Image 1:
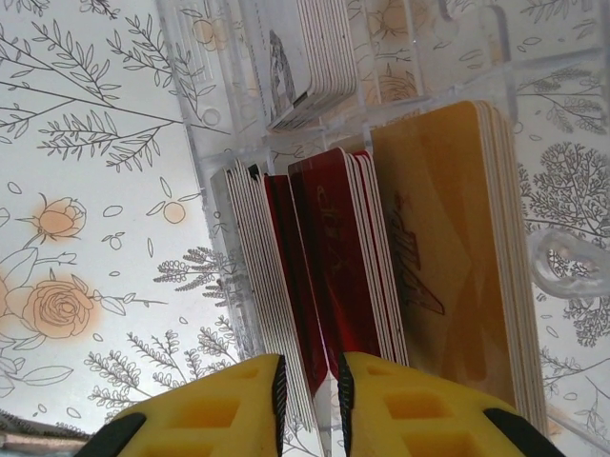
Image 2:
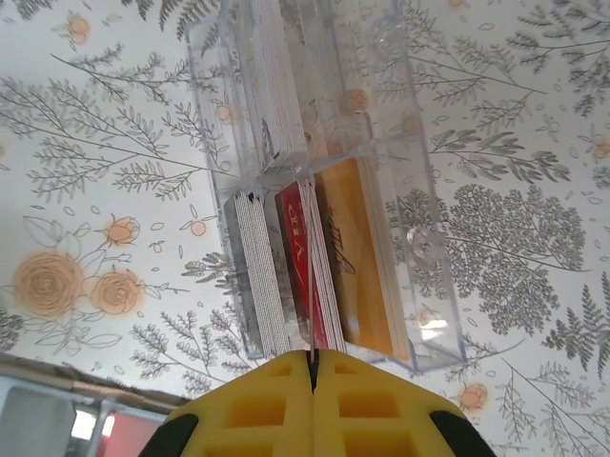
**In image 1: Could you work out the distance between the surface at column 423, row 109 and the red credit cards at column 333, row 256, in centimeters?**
Roughly 9.9 centimetres.

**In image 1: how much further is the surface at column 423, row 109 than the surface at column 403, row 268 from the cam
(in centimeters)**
Roughly 6.5 centimetres.

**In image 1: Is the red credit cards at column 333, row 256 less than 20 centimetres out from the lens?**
Yes.

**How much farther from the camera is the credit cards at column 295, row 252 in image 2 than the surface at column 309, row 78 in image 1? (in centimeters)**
10.3 centimetres.

